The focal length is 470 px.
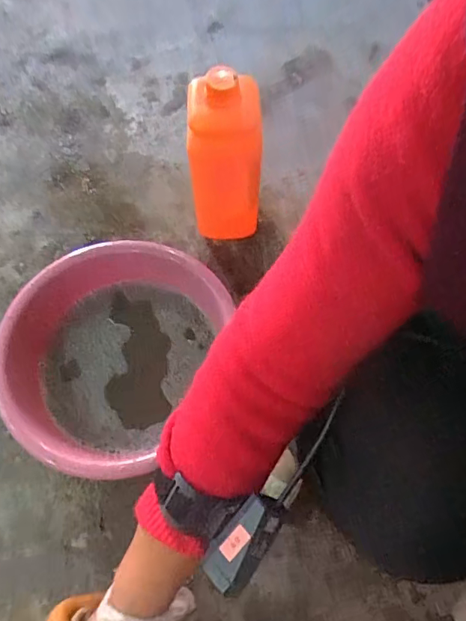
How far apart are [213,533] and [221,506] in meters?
0.021

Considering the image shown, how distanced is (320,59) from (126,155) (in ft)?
1.556

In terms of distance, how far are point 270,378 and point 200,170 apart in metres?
0.433

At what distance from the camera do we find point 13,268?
80.5 centimetres

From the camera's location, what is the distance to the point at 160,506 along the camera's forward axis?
361mm

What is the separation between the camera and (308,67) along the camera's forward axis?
1.002 metres

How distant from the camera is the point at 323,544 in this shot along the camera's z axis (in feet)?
2.155

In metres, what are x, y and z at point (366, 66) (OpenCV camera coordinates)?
(0.304, -0.556, 1.072)

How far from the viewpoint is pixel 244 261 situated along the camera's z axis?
2.696ft

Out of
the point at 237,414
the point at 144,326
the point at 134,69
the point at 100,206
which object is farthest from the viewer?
the point at 134,69

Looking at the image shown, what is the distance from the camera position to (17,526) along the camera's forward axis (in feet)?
2.143

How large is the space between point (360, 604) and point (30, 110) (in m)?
1.006

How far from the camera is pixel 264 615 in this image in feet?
2.036

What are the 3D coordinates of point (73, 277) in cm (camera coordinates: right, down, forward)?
(-24.1, -5.0, 71.4)

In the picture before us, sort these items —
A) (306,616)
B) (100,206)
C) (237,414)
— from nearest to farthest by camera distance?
(237,414) < (306,616) < (100,206)

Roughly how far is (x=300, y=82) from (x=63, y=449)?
2.758ft

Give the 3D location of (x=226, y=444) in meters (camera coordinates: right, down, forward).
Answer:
(-0.004, 0.095, 0.333)

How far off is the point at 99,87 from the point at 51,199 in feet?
0.840

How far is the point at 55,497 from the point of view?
668 millimetres

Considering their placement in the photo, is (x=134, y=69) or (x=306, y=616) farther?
(x=134, y=69)

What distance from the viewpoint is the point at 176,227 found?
86.0 centimetres

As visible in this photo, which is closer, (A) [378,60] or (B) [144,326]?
(B) [144,326]

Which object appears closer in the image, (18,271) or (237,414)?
(237,414)
